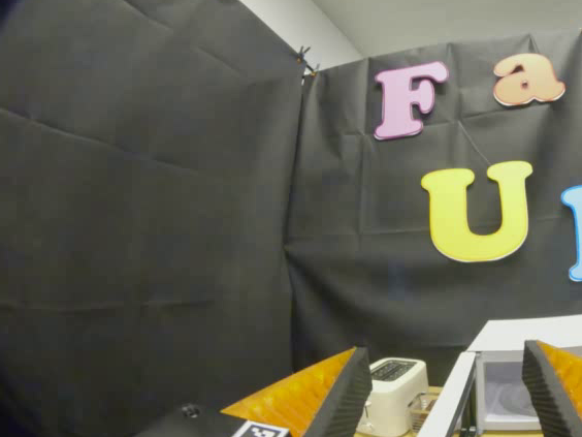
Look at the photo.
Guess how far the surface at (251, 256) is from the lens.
106.6cm.
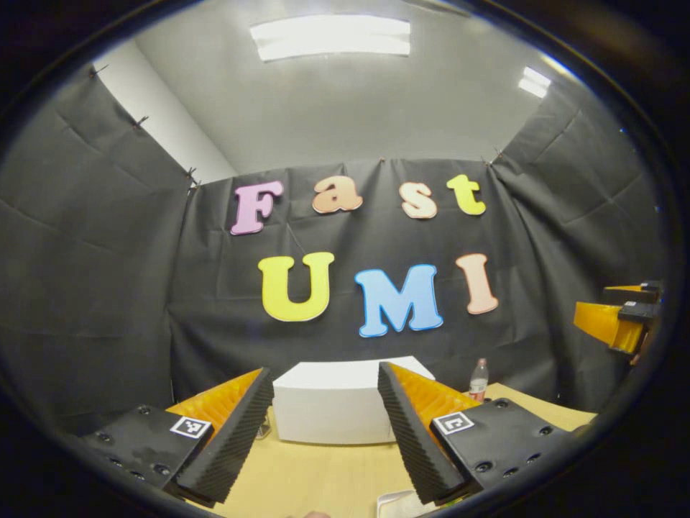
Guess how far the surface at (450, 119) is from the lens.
184.4cm.
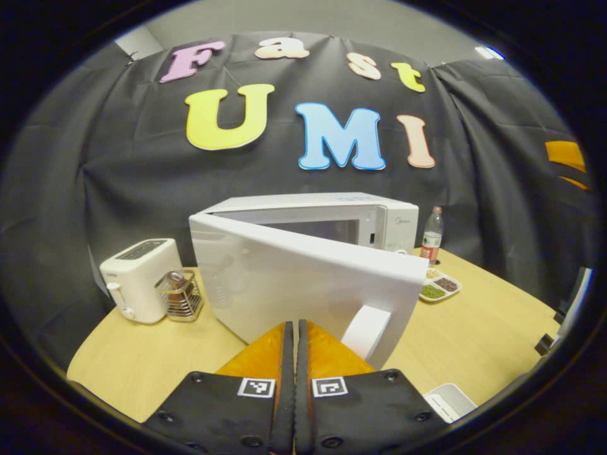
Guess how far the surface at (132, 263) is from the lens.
31.0cm.
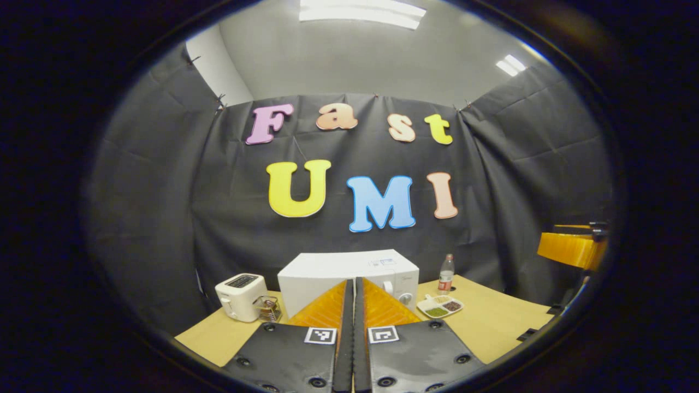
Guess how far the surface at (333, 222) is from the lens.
85.6cm.
